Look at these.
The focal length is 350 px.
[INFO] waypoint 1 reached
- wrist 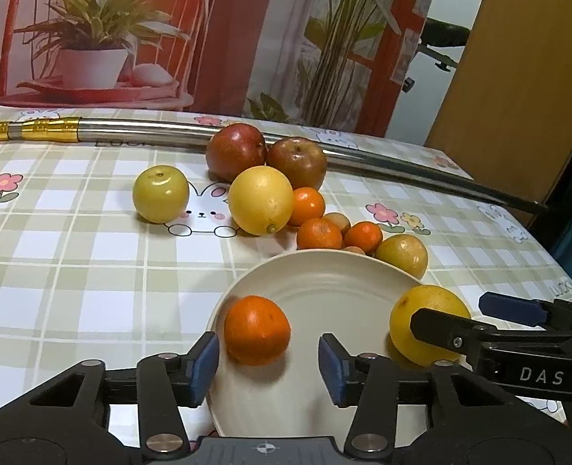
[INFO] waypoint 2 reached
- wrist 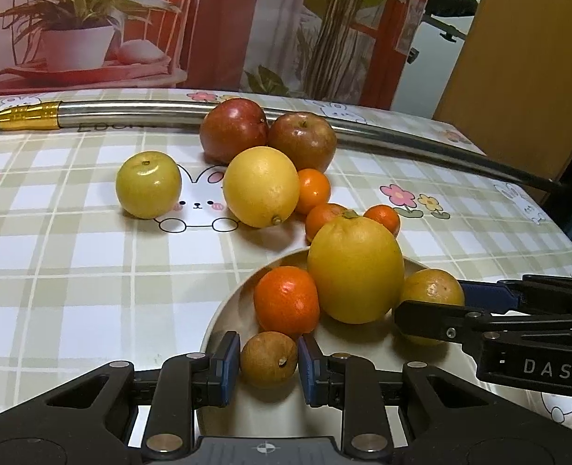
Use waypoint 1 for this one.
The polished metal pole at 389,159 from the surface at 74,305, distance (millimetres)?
413

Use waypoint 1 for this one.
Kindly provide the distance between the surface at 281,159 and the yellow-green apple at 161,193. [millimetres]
122

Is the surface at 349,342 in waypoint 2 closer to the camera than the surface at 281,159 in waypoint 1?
Yes

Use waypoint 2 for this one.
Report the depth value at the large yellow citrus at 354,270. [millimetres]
165

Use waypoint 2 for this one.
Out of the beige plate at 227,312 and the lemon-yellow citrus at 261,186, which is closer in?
beige plate

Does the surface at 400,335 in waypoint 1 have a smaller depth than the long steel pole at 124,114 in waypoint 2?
Yes

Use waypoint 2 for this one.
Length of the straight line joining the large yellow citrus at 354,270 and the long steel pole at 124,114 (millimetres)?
279

